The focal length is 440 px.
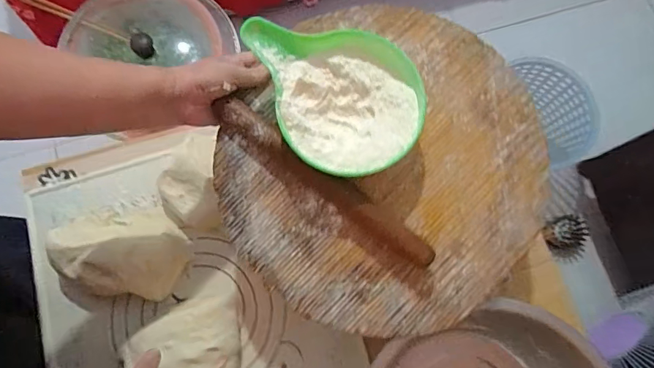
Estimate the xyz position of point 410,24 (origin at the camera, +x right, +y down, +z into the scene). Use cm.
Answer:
(9.7, -18.5, 50.8)

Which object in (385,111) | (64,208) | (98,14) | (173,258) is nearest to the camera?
(385,111)

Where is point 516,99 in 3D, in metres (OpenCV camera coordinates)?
(0.215, -0.096, 0.493)

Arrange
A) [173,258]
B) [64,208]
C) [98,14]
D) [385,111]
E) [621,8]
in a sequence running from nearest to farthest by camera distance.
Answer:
[385,111]
[173,258]
[64,208]
[98,14]
[621,8]

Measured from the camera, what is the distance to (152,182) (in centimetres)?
64.5

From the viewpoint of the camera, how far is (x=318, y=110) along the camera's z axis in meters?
0.46

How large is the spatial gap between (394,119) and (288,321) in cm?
31.0

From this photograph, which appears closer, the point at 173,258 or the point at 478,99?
the point at 478,99

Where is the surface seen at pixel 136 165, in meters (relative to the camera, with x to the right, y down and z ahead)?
(-0.284, -0.027, 0.649)

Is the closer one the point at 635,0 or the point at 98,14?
the point at 98,14

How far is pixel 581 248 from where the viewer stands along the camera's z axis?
1.14 meters

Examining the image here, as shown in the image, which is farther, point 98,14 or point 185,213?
point 98,14

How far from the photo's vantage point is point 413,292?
46.0 cm

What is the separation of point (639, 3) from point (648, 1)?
0.182 feet

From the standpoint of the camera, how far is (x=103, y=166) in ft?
2.13

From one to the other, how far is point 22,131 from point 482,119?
451mm

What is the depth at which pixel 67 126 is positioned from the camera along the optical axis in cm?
39.3

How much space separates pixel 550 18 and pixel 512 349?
1.12 m

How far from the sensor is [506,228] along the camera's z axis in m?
0.47

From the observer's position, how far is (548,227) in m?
1.12

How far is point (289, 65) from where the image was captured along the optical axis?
0.45 metres

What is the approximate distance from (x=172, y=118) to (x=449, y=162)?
0.30m

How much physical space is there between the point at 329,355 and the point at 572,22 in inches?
49.40
